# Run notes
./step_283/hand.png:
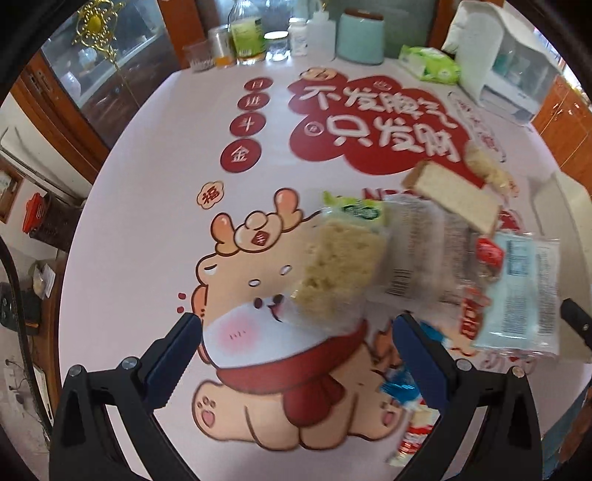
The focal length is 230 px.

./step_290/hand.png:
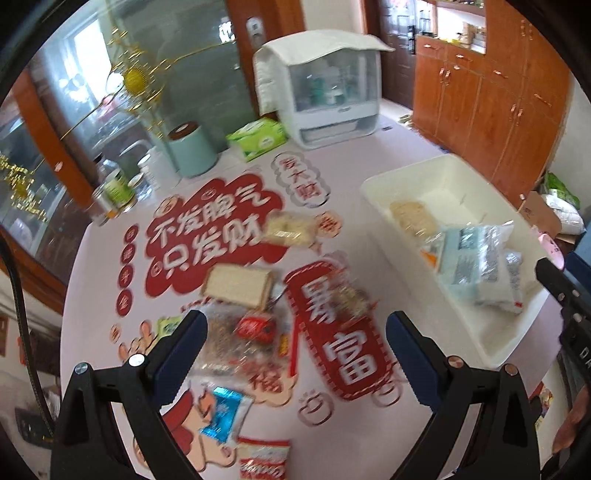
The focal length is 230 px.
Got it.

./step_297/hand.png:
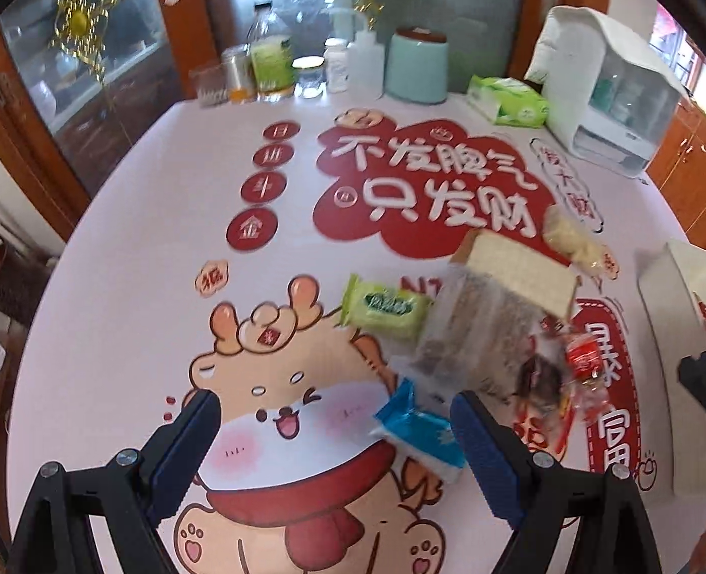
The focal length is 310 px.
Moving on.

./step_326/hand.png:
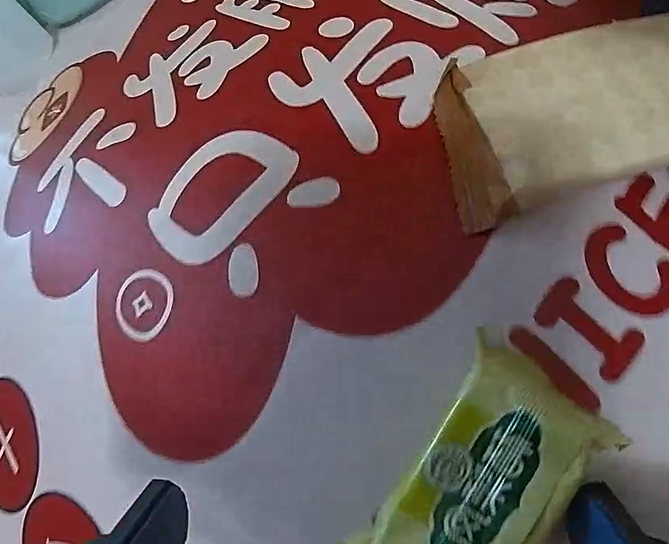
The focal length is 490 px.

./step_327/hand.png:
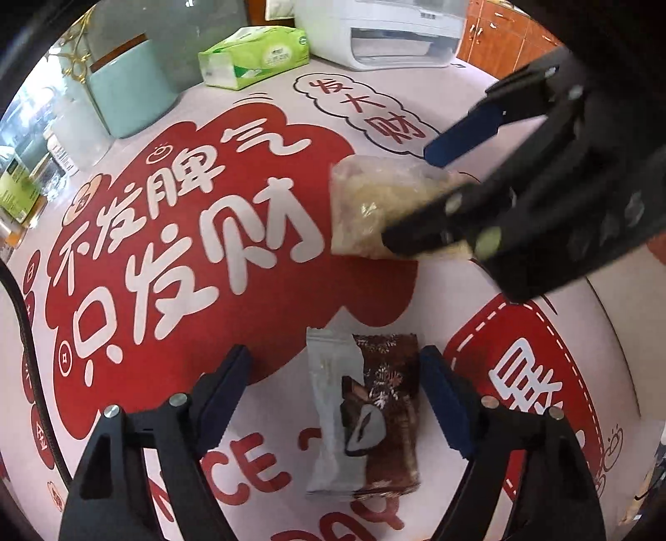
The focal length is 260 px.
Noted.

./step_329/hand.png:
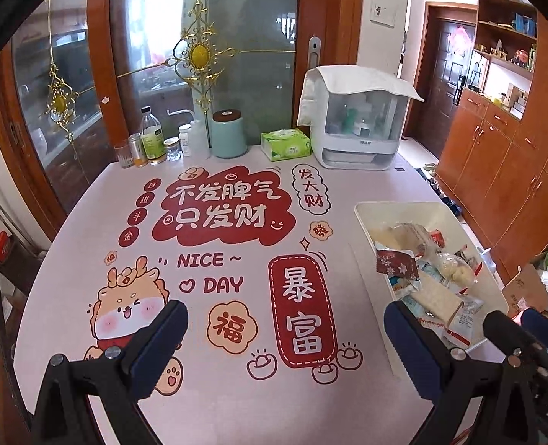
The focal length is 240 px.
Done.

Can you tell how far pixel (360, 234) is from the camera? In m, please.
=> 0.374
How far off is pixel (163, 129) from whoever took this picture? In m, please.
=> 0.658
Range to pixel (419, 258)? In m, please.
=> 0.354
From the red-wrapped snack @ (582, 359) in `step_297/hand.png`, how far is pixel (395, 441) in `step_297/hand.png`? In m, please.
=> 0.164
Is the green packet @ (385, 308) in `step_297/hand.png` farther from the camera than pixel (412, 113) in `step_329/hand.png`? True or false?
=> False
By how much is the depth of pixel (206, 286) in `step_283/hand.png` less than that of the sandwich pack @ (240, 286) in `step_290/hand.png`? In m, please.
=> 0.101
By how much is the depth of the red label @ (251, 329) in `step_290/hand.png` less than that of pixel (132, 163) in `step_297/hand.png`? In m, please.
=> 0.134
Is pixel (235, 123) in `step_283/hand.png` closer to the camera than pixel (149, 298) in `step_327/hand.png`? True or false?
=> False
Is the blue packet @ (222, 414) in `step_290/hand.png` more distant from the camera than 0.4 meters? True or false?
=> False
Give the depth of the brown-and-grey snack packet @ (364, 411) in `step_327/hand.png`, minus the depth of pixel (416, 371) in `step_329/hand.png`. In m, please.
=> 0.028
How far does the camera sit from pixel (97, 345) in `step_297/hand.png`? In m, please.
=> 0.223
